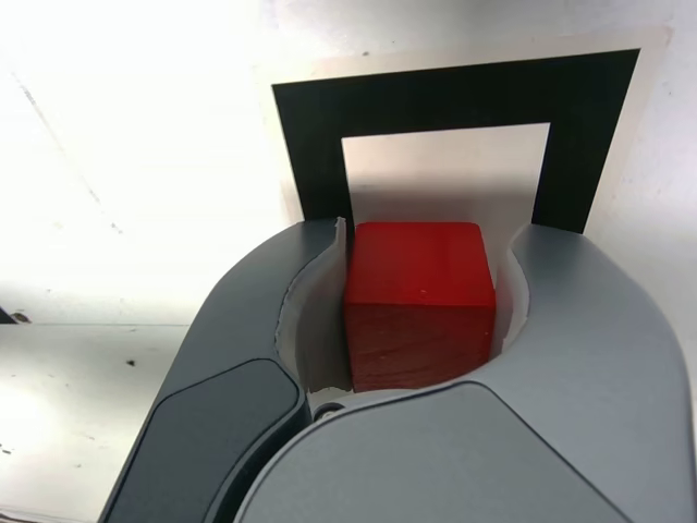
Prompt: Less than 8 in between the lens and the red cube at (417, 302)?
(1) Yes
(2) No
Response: (1)

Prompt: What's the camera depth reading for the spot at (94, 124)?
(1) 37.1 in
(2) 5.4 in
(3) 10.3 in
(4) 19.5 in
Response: (2)

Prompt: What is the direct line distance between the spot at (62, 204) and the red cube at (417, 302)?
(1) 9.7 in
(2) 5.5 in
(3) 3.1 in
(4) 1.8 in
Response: (2)

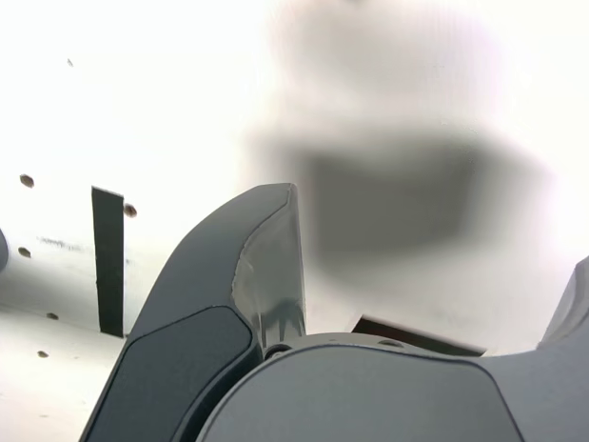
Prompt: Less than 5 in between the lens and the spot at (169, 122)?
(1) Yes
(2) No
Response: (2)

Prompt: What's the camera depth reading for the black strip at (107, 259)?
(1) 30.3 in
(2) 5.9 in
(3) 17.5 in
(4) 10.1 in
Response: (4)

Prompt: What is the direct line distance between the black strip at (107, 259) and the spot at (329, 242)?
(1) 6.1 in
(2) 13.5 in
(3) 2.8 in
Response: (1)

